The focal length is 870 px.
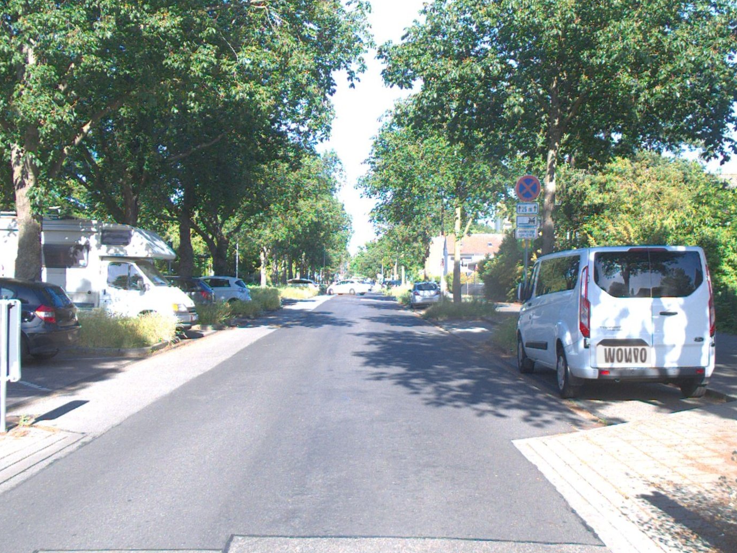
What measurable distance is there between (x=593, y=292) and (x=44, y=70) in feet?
34.0

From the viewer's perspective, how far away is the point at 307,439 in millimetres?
8434

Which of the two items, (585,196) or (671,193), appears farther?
(585,196)

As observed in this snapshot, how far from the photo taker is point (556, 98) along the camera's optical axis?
20.6 m

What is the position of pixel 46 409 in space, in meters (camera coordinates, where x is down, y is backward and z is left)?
(1.53, -10.48, 3.90)

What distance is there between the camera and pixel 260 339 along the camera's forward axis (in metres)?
23.3

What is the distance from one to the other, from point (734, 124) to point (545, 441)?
457 inches

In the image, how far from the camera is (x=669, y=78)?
60.5ft

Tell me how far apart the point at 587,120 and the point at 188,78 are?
907 centimetres

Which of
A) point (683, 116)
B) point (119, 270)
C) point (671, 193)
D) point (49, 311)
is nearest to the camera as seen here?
point (49, 311)

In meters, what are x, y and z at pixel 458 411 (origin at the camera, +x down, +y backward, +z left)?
(1.55, -10.46, -1.09)

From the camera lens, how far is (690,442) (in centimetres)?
822

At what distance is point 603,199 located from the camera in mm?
37322

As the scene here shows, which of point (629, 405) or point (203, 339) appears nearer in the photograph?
point (629, 405)

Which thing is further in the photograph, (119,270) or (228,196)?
(228,196)

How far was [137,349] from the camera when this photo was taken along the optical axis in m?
17.7

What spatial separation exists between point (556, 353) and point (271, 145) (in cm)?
1765

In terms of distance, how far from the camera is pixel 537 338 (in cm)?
1390

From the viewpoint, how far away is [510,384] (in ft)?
44.8

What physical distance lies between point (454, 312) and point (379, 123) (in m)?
8.34

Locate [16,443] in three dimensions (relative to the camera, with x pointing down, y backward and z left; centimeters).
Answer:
(150, -818, 331)

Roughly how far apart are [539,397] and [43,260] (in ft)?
49.1

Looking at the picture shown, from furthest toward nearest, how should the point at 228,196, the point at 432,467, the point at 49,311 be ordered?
the point at 228,196 → the point at 49,311 → the point at 432,467
